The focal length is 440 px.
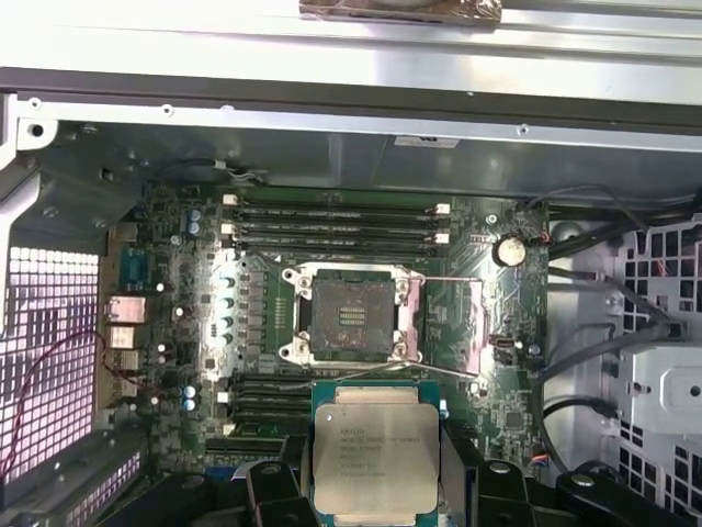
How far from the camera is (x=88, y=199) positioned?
0.724 feet

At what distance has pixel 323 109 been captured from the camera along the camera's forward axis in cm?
16.7

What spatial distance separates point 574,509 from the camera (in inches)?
3.91

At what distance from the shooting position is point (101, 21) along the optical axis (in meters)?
0.331

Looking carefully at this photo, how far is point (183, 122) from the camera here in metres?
0.166

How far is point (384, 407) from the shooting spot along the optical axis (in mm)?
145

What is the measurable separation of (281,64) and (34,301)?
238 mm

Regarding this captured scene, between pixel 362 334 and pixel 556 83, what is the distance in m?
0.255

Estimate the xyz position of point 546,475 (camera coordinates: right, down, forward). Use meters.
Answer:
(0.148, 0.156, 0.324)

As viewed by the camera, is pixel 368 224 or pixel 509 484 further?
pixel 368 224

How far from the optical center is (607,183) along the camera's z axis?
267 millimetres

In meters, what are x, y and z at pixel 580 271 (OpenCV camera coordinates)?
(0.180, 0.002, 0.337)

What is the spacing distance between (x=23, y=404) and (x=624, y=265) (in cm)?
39.3

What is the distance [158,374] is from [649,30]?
1.545 feet

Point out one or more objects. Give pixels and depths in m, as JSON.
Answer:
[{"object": "open socket", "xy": [351, 316], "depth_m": 0.313}, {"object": "motherboard", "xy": [187, 328], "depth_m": 0.312}]

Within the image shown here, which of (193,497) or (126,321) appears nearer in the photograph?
(193,497)

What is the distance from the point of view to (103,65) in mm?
330

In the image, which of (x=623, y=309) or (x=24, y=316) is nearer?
(x=24, y=316)
